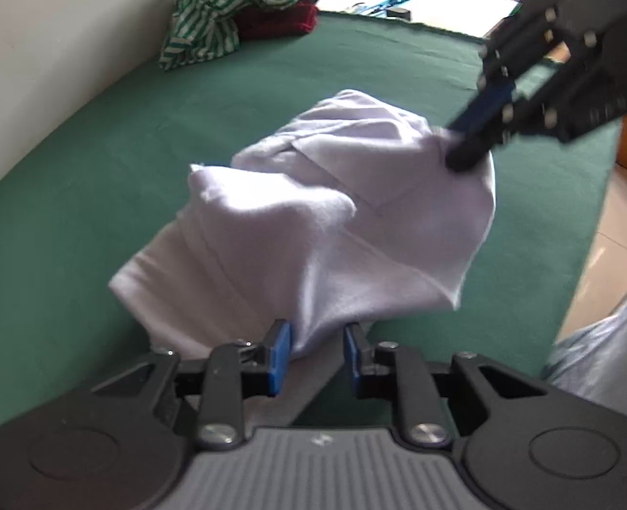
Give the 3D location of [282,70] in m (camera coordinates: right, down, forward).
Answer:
(-0.043, -0.244, 0.429)

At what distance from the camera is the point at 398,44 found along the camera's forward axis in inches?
16.57

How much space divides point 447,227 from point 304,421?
4.78 inches

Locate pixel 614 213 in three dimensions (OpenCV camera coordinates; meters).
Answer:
(1.139, -0.146, 0.993)

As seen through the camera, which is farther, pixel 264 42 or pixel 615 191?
pixel 615 191

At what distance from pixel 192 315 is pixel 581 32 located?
0.732 feet

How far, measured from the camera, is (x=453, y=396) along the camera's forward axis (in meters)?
0.082

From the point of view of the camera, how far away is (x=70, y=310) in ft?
0.831

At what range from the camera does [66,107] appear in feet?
1.788

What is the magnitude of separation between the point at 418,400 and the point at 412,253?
0.109 m

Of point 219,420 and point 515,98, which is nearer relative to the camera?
point 219,420

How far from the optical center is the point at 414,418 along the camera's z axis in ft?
0.210

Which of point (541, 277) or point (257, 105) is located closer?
point (541, 277)

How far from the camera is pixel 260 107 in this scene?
374 millimetres

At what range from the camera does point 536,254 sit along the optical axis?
0.655ft

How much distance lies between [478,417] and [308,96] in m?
0.369

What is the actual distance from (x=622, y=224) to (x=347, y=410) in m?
1.395

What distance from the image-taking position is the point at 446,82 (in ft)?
1.114

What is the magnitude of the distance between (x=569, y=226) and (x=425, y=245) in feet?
0.425

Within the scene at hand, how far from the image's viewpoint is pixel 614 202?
101.9 centimetres

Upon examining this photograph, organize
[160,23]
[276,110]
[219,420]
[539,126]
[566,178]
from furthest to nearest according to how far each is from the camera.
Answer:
[160,23], [276,110], [566,178], [539,126], [219,420]

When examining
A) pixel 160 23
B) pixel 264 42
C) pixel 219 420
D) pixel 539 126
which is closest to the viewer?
pixel 219 420

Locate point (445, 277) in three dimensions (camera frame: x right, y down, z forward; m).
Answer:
(0.065, 0.011, 0.168)
